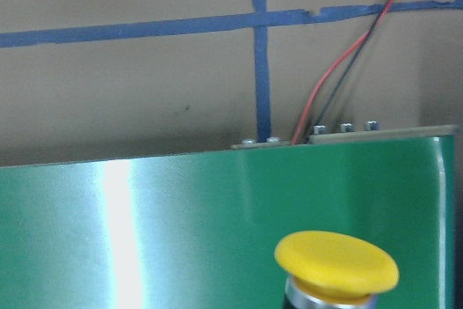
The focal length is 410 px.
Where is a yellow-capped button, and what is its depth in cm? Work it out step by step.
Pixel: (334, 267)
Opposite edges: (275, 255), (397, 280)
Size in the image = sqrt((397 - 275)^2 + (280 - 255)^2) = 125 px
Physical size: about 4.3 cm
Depth = focal length * physical size / size in the image = 410 * 4.3 / 125 = 14.1 cm
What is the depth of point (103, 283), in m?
0.245
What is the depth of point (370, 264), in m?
0.140
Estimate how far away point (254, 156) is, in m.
0.227
